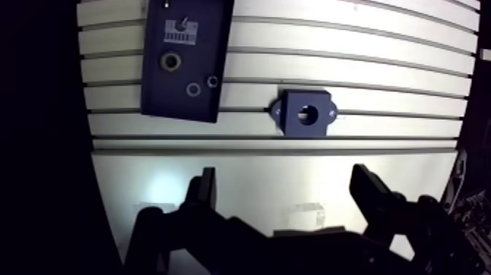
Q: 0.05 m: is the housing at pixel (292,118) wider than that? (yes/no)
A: Yes.
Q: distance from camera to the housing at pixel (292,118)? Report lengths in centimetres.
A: Its depth is about 45.1 cm.
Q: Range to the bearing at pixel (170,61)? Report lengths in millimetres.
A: 422 mm or so.
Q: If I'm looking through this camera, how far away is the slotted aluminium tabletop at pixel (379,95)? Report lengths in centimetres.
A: I'd estimate 46.4 cm.
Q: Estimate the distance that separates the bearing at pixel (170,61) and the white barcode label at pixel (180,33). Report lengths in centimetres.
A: ~4.8 cm
